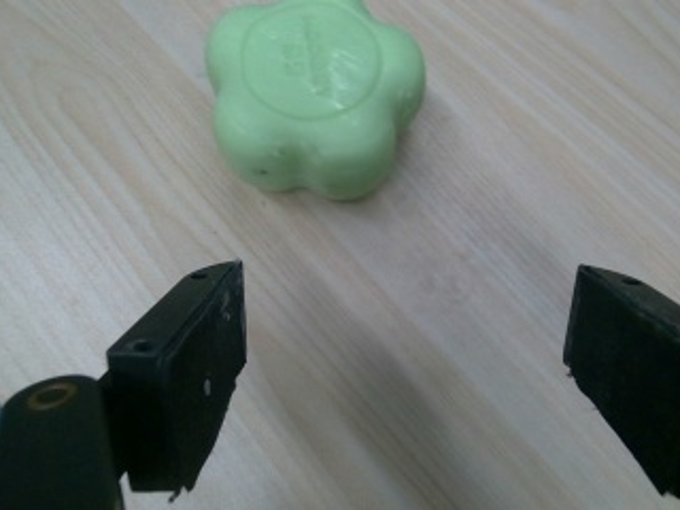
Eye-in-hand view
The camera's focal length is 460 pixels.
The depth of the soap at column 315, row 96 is 123 mm.
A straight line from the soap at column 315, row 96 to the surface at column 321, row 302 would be 62 mm long.
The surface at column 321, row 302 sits 147 mm from the camera.
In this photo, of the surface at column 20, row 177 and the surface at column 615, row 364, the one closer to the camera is the surface at column 615, row 364.
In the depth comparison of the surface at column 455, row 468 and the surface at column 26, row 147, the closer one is the surface at column 455, row 468.
